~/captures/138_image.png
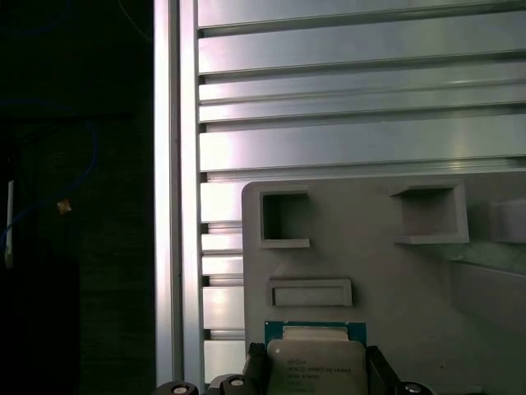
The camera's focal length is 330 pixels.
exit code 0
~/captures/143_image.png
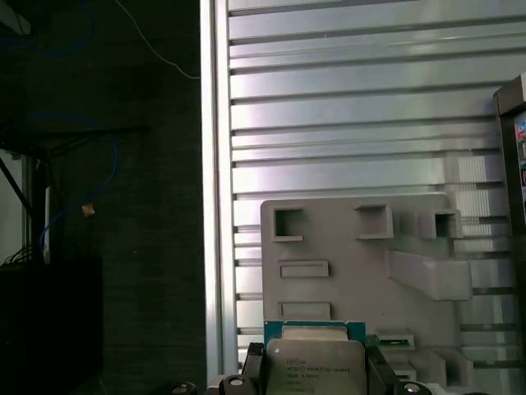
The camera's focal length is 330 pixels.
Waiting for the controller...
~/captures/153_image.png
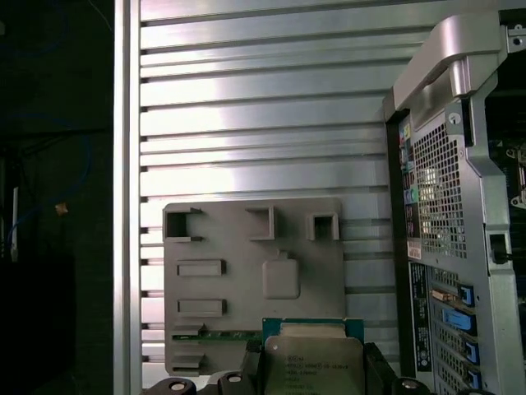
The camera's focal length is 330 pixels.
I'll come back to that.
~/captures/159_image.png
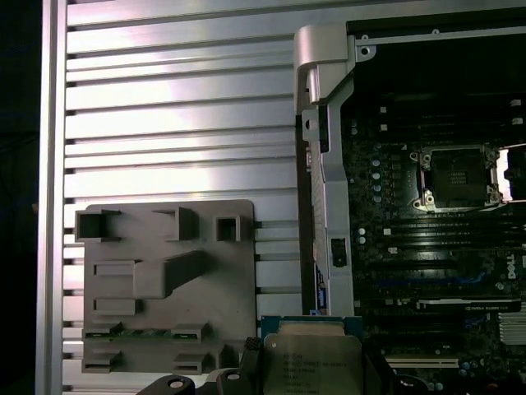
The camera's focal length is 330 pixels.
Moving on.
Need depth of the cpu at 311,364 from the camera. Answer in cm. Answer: 12.6 cm.
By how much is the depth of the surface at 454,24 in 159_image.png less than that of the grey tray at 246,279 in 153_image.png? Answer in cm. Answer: 16.2 cm.
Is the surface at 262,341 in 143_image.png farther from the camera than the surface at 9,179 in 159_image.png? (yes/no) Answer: No.
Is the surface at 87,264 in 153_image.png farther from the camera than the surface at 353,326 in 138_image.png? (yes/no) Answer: Yes.
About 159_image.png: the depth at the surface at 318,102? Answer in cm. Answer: 24.3 cm.
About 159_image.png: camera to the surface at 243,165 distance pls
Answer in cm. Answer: 40.8 cm.
